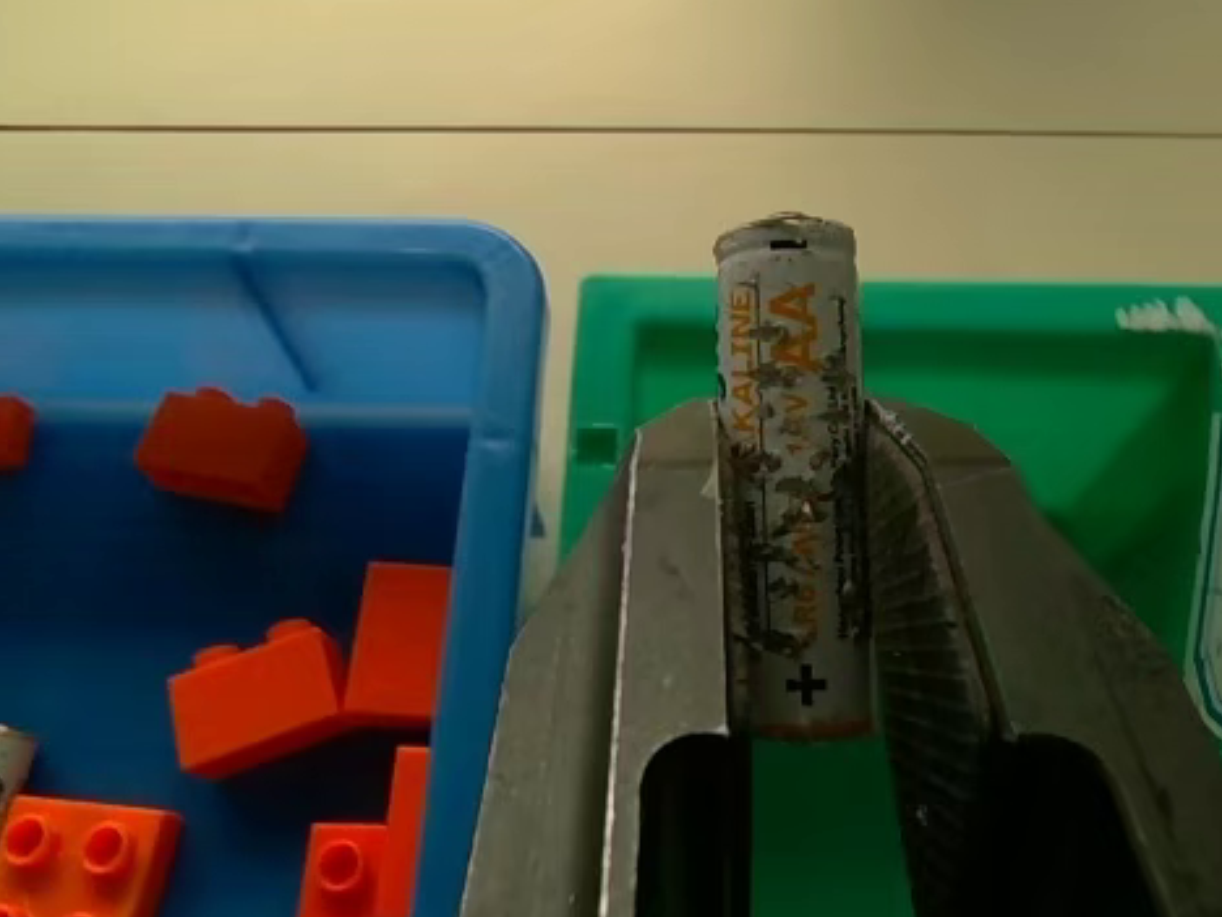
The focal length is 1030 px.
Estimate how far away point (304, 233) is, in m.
0.20
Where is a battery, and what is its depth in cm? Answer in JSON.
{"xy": [789, 335], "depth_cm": 9.2}
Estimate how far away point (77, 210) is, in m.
0.27
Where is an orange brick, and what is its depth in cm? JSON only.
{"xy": [77, 876], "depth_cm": 19.2}
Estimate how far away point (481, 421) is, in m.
0.18
